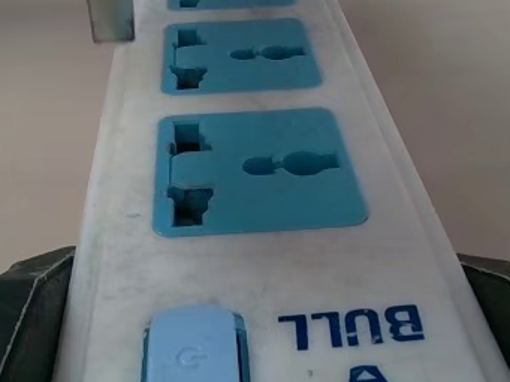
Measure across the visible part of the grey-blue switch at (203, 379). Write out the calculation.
Real size ≈ 1.1 cm
Endpoints: (145, 379), (240, 379)
Size in the image = 240 - 145 = 95 px
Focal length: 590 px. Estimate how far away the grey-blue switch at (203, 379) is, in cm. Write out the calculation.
Depth = focal length × real size / size in the image = 590 × 1.1 / 95 = 6.8 cm
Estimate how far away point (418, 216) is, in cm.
8.5
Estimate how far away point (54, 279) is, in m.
0.08
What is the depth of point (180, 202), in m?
0.09
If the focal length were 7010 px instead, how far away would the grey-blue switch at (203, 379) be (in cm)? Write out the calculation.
Depth = focal length × real size / size in the image = 7010 × 1.1 / 95 = 81.2 cm
